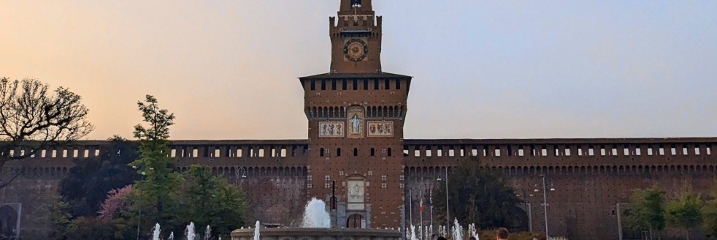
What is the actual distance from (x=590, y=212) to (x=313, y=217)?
22.7 meters

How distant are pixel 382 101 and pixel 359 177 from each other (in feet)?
21.4

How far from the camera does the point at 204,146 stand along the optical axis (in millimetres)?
52686

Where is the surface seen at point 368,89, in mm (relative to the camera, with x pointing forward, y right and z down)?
(52513, 808, -2505)

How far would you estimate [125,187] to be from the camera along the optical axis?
47.4 m

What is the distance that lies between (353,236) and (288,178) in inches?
1310

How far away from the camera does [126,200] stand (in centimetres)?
4323

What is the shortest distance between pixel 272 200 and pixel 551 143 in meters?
23.3

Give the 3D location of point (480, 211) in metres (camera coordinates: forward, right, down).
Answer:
(45.62, 8.78, 6.59)

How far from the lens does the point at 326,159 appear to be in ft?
169

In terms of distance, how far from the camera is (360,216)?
167ft

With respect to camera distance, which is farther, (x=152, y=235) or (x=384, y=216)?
(x=384, y=216)

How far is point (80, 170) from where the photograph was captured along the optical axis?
1953 inches

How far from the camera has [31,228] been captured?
172 ft

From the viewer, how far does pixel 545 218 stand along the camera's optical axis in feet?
158

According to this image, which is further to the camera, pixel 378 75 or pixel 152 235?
pixel 378 75

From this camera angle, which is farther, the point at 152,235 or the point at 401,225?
the point at 401,225

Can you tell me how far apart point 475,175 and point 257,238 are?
1169 inches

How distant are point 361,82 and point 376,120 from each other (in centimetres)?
342

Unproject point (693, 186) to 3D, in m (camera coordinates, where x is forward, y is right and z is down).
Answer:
(51.31, 26.88, 5.31)

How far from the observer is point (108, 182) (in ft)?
158
